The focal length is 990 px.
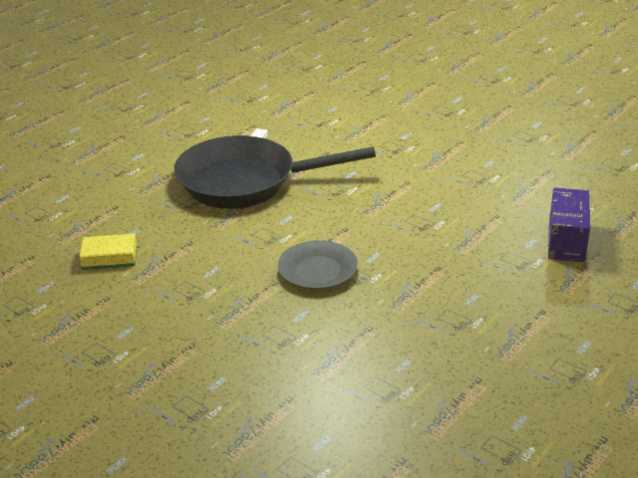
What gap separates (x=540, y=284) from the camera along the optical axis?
172.5 centimetres

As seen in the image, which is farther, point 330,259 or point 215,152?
point 215,152

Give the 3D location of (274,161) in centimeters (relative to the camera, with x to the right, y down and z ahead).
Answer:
(-9.2, -16.1, 206.6)

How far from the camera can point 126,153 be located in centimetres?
213.8

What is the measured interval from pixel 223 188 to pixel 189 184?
2.87 inches

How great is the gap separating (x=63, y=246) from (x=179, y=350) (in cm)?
39.3

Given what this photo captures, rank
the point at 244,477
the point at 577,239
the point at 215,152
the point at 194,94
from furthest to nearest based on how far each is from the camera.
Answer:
1. the point at 194,94
2. the point at 215,152
3. the point at 577,239
4. the point at 244,477

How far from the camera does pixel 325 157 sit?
1990 millimetres

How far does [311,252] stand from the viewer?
180.7 centimetres

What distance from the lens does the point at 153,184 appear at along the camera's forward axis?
6.663 feet

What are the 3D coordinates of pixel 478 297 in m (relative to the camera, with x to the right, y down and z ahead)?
(0.274, 0.100, 1.700)

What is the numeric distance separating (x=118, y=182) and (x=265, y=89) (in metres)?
0.503

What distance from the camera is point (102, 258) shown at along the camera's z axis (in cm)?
178.3

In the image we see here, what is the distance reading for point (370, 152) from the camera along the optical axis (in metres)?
1.977

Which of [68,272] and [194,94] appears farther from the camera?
[194,94]

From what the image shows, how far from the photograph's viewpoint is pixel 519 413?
147.0 centimetres

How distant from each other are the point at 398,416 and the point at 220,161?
81.9 centimetres
